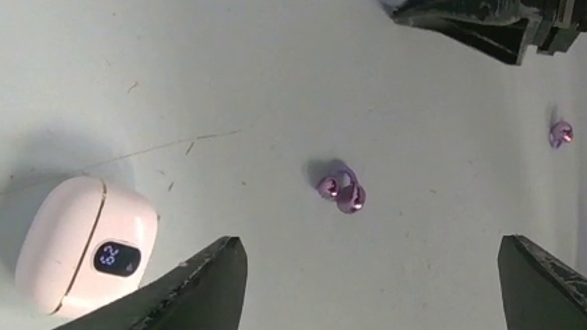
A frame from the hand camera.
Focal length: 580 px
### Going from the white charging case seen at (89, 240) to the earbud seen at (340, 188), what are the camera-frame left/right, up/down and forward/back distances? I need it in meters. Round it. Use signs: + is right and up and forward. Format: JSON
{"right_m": 0.08, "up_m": 0.02, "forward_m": 0.12}

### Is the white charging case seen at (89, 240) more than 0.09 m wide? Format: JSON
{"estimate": false}

